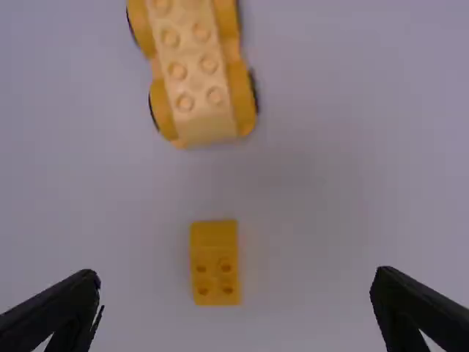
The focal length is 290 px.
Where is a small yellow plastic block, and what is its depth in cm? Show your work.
Pixel: (214, 253)
Edges: (212, 220), (216, 305)
Span in the image = √((216 - 212)² + (305 - 220)²) = 85 px
Physical span ≈ 5.1 cm
Depth = focal length × physical span / span in the image = 290 × 5.1 / 85 = 17.4 cm
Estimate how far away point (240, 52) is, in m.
0.165
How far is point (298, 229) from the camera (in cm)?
19.2
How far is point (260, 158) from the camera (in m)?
0.181
